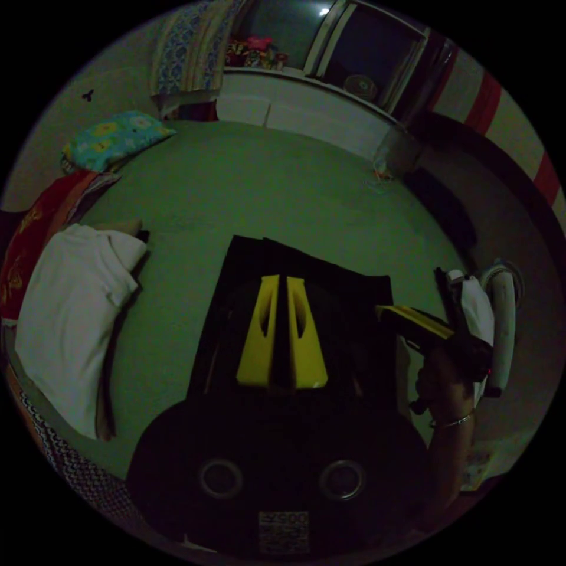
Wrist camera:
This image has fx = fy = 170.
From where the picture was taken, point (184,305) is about 21 centimetres away.
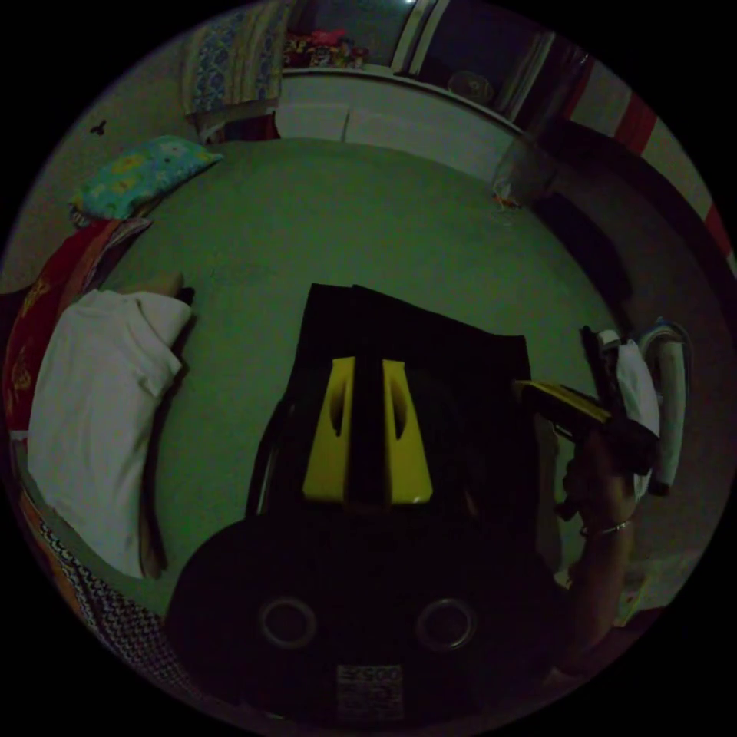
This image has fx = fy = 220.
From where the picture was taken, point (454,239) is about 37 centimetres away.
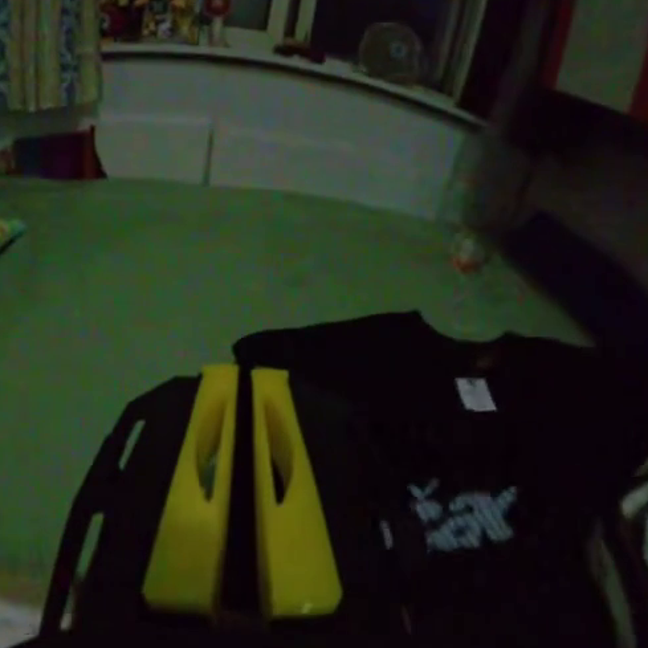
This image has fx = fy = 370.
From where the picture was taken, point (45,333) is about 47 centimetres away.
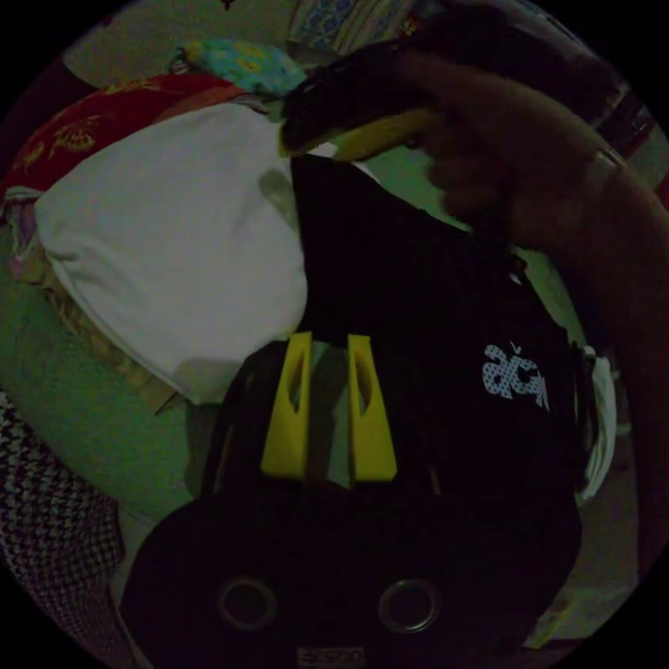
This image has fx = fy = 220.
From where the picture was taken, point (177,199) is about 13 centimetres away.
